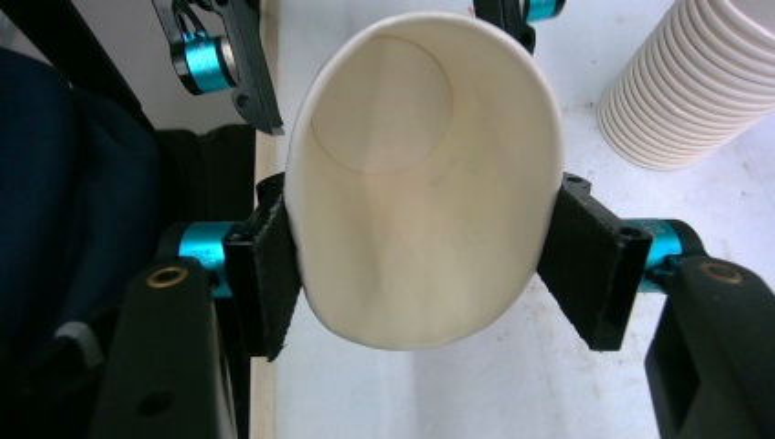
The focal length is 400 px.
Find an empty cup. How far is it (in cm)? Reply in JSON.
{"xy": [421, 183], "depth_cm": 14.8}
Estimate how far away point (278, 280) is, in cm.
8.6
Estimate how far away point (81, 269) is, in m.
0.252
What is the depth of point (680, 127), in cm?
21.3
